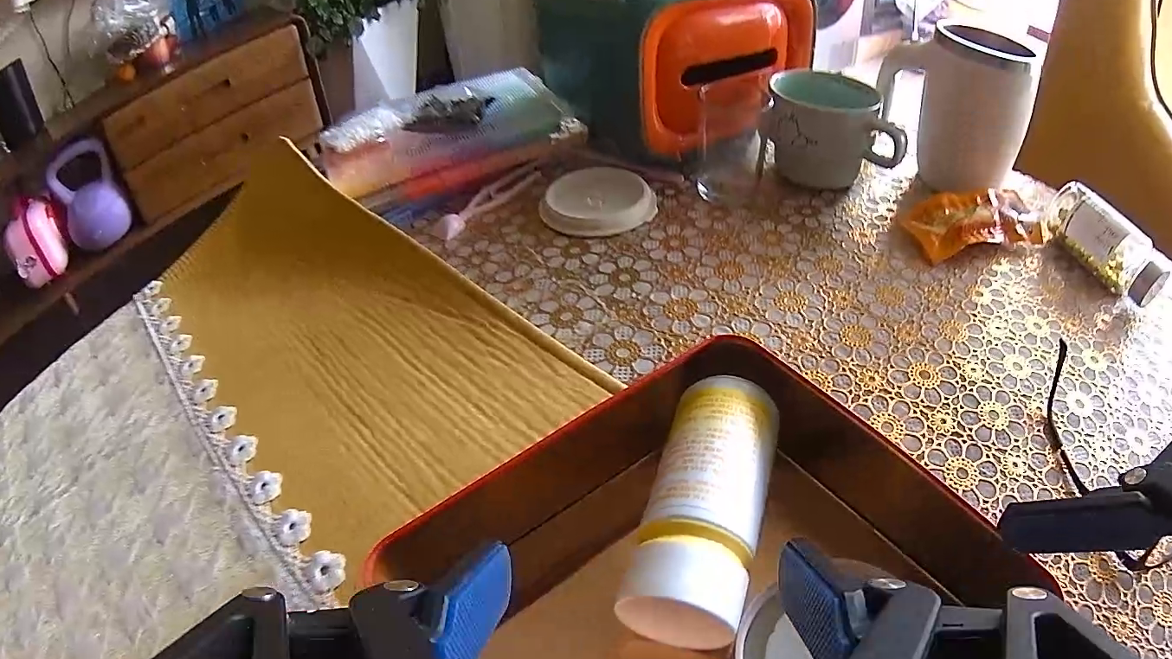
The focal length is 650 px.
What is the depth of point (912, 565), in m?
0.252
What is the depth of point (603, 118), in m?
0.466
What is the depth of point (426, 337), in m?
0.368
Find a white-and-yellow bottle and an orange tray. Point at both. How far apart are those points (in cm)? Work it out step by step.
White-and-yellow bottle: pixel (710, 505), depth ≈ 22.6 cm
Orange tray: pixel (870, 444), depth ≈ 23.8 cm
Gap in the image plane ≈ 6.6 cm
Depth gap = 23.8 - 22.6 = 1.2 cm
Straight-line distance = √(gap in the image plane² + depth gap²) = √(6.6² + 1.2²) = 6.7 cm
